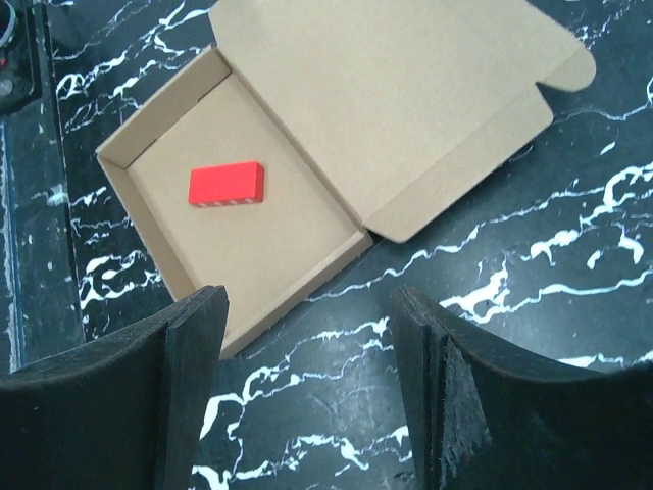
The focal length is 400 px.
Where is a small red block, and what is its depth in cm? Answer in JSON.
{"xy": [230, 184], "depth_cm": 30.0}
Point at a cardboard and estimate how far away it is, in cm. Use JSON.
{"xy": [374, 107], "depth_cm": 25.7}
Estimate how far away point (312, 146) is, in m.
0.266
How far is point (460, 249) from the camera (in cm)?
25.6
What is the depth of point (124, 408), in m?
0.076
